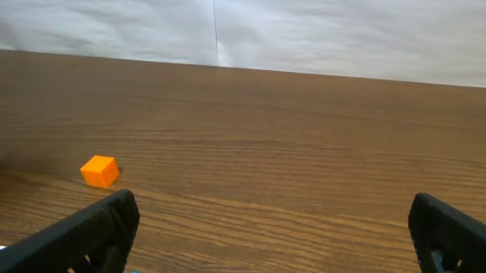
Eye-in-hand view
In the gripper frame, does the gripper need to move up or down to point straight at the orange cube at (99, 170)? down
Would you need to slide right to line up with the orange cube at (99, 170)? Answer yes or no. No.
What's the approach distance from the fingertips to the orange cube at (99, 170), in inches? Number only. 7.1
